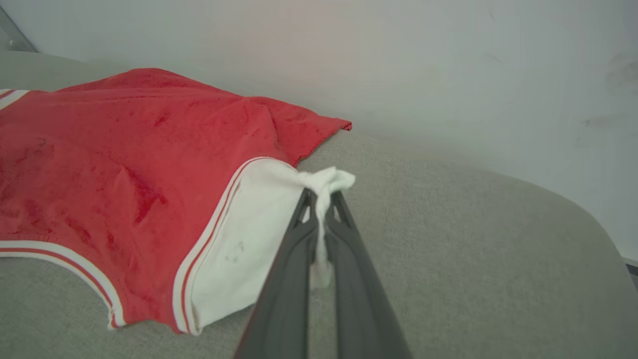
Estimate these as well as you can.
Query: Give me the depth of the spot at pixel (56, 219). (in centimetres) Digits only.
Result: 21.4
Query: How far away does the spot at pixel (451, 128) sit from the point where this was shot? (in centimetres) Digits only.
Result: 46.2
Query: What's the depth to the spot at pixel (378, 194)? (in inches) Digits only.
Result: 10.7
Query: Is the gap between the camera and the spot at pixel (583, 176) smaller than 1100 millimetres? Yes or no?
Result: Yes
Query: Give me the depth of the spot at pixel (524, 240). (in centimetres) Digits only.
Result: 25.8
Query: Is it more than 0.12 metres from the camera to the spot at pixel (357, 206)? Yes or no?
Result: Yes
